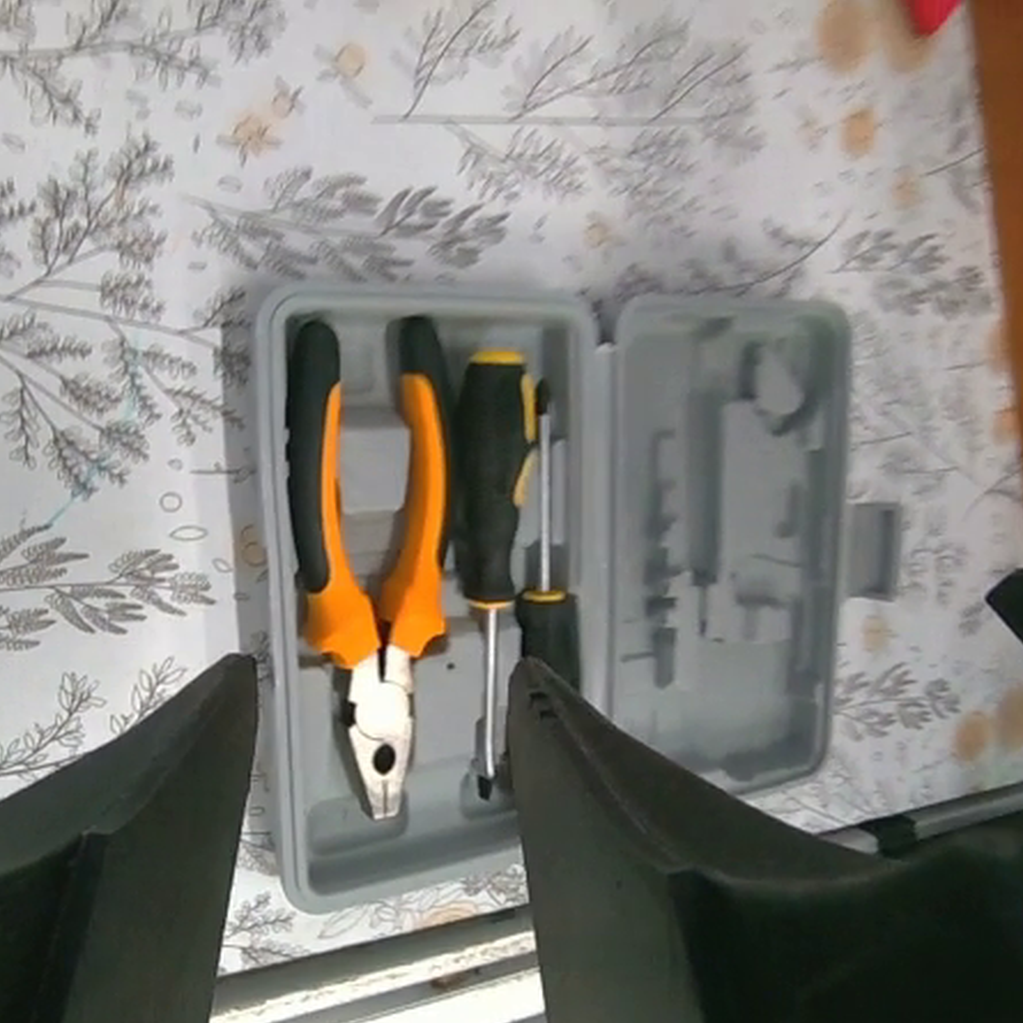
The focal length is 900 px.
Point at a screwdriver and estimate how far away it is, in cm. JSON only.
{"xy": [495, 421], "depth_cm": 28.4}
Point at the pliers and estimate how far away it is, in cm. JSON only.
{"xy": [341, 619], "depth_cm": 27.9}
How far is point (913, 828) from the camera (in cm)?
46.0
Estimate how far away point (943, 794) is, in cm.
46.9
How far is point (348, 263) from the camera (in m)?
0.291
